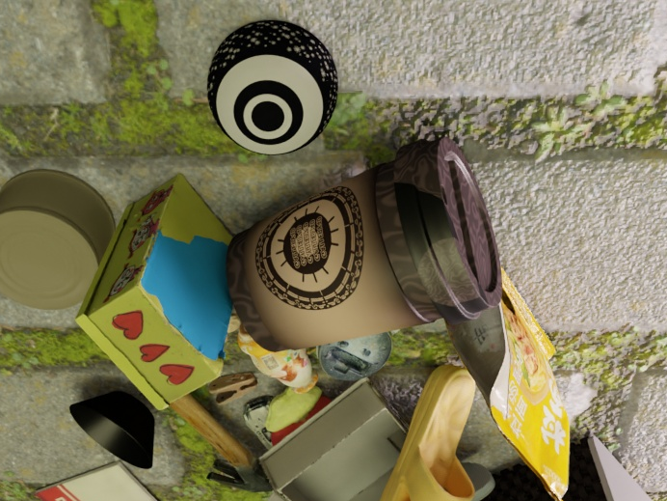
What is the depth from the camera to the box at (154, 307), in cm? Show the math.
Opposite edges: (109, 243), (222, 370)
Physical size across the line of sight ≈ 16.1 cm
Apparent size = √((222 − 109)² + (370 − 243)²) = 170 px
Focal length ≈ 880 px
Distance = focal length × physical size ÷ apparent size = 880 × 16.1 ÷ 170 = 83.3 cm
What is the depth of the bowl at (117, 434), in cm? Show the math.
Opposite edges: (70, 405), (152, 466)
Physical size across the line of sight ≈ 12.6 cm
Apparent size = √((152 − 70)² + (466 − 405)²) = 102 px
Distance = focal length × physical size ÷ apparent size = 880 × 12.6 ÷ 102 = 108.7 cm
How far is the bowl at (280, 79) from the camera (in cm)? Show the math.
Opposite edges: (272, 19), (272, 155)
Physical size across the line of sight ≈ 12.1 cm
Apparent size = 155 − 19 = 136 px
Distance = focal length × physical size ÷ apparent size = 880 × 12.1 ÷ 136 = 78.3 cm
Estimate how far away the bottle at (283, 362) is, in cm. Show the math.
Opposite edges: (237, 337), (317, 379)
Physical size across the line of sight ≈ 10.3 cm
Apparent size = √((317 − 237)² + (379 − 337)²) = 90 px
Distance = focal length × physical size ÷ apparent size = 880 × 10.3 ÷ 90 = 100.7 cm
